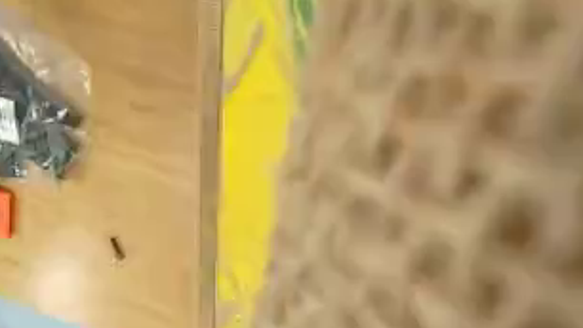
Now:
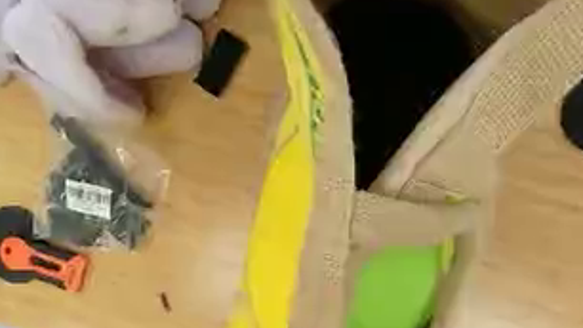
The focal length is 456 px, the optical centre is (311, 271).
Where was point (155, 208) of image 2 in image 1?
[82, 124]
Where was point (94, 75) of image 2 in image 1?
out of view
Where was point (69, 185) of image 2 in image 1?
out of view
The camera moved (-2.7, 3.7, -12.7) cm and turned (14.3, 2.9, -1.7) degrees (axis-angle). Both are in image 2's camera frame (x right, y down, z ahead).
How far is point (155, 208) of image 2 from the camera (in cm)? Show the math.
Match in image 1: (82, 124)
Lens distortion: small
Without the rotation = (82, 124) rotated by (-14.3, -2.9, 1.7) degrees = (67, 234)
Shift in x = 67 - 155 = -88 px
Pixels from centre = 67 - 311 = -244 px
Depth = (focal length * move right - pixels from centre * move ahead) / shift = (456 * (-2.7) - (-244) * (-12.7)) / (-88) = (-1231.2 - 3098.8) / (-88) = -4330 / (-88) = 49.2 cm
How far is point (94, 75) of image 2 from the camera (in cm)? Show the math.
Match in image 1: out of view, so can't triangulate
Estimated depth ≈ 38.1 cm
